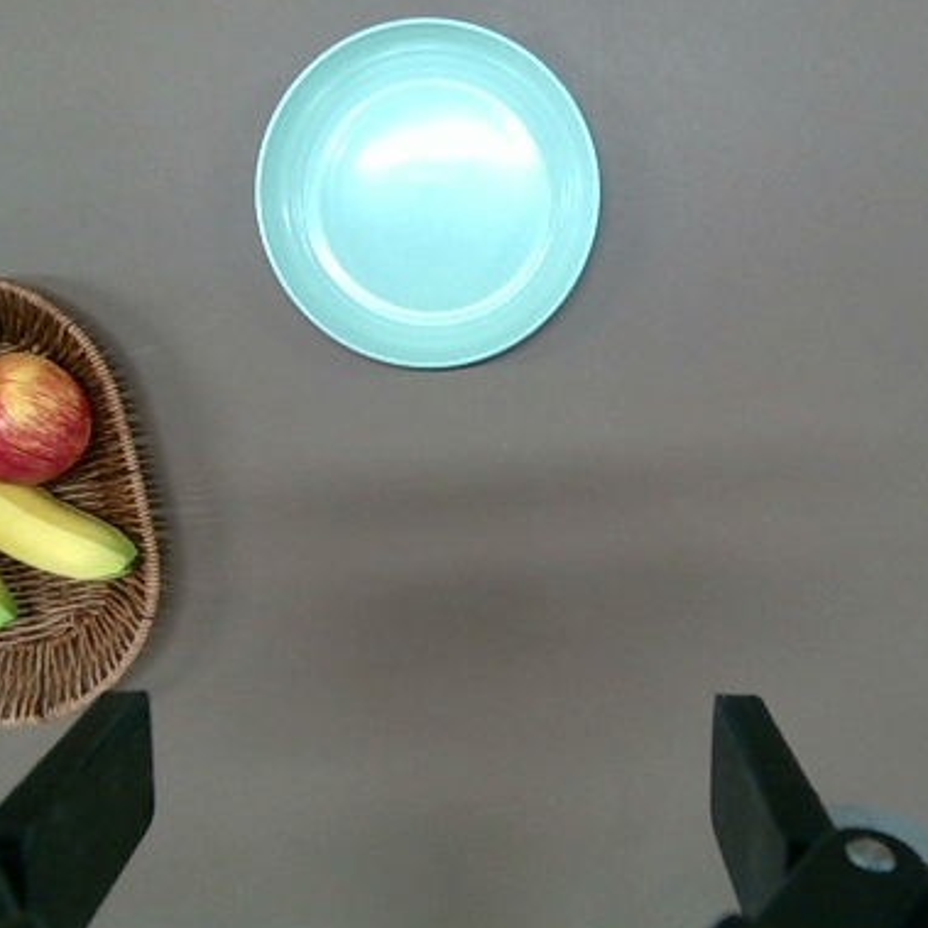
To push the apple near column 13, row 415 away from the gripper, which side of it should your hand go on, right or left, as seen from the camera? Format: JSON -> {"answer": "right"}
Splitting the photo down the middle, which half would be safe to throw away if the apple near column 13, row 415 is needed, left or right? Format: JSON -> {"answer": "right"}
